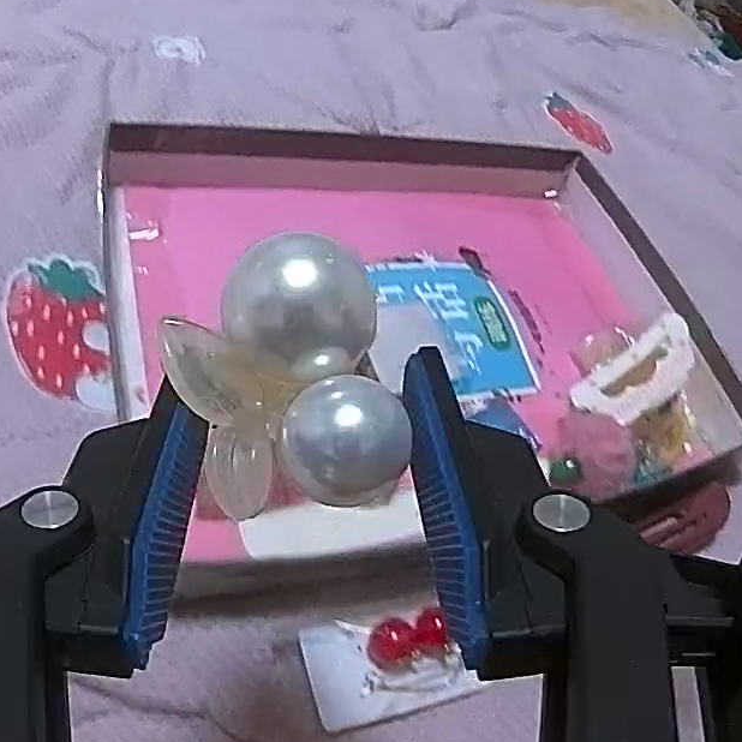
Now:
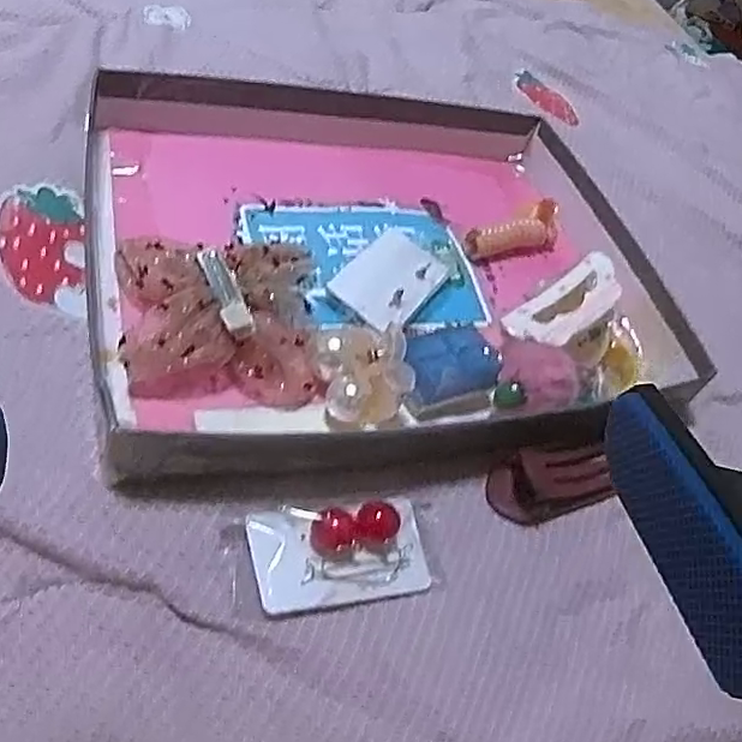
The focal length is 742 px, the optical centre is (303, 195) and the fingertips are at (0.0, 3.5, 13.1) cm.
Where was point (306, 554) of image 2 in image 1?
[363, 667]
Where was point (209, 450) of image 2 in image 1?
[260, 570]
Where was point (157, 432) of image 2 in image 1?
[207, 560]
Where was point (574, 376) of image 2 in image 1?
[631, 448]
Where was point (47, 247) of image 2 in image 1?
[64, 332]
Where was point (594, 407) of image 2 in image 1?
[660, 482]
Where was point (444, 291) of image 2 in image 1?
[489, 354]
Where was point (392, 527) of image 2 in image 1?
[450, 631]
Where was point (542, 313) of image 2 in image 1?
[611, 386]
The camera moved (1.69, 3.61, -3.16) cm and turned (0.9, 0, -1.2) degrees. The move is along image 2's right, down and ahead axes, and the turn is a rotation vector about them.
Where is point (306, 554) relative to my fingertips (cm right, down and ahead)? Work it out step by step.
Same point in image 1: (363, 667)
Lens distortion: too large to triangulate
Estimated depth ≈ 24.9 cm
Right of the camera ≈ 0.1 cm
Down from the camera ≈ 13.1 cm
Offset = (right, down, depth) - fingertips = (0.1, 13.1, 24.9) - (0.0, 3.5, 13.1) = (0.1, 9.6, 11.8) cm
If I closed now, would that point be between the fingertips? no
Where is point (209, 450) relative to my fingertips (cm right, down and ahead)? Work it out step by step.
Same point in image 1: (260, 570)
Lens distortion: too large to triangulate
Estimated depth ≈ 24.8 cm
Right of the camera ≈ -3.3 cm
Down from the camera ≈ 9.0 cm
Offset = (right, down, depth) - fingertips = (-3.3, 9.0, 24.8) - (0.0, 3.5, 13.1) = (-3.3, 5.5, 11.7) cm
If I closed now, would that point be between the fingertips? no
